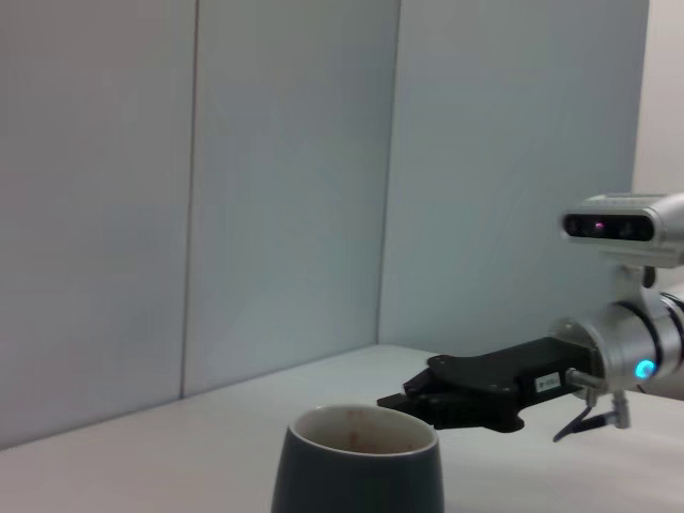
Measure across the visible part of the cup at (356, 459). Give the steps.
True size: about 8.2 cm
Edges: (281, 459), (439, 459)
Size in the image = 439 - 281 = 158 px
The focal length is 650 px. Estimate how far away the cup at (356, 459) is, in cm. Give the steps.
Distance from the camera = focal length * true size / size in the image = 650 * 8.2 / 158 = 33.7 cm
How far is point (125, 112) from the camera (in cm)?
58.3
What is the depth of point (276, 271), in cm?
77.8
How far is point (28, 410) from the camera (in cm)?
54.8
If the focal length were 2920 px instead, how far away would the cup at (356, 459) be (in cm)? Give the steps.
Distance from the camera = focal length * true size / size in the image = 2920 * 8.2 / 158 = 151.5 cm
